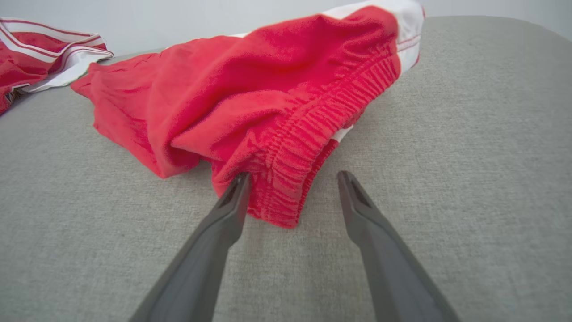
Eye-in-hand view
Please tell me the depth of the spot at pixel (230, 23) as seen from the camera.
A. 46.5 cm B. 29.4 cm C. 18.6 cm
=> A
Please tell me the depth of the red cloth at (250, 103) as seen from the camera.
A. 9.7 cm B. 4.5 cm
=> A
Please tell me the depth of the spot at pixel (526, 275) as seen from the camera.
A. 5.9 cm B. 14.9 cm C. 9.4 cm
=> C
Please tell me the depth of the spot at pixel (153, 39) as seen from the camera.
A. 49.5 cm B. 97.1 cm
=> A
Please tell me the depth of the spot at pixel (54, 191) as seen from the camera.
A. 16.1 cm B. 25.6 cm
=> A
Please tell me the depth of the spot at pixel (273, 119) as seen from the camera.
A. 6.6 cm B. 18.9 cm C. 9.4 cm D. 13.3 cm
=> C
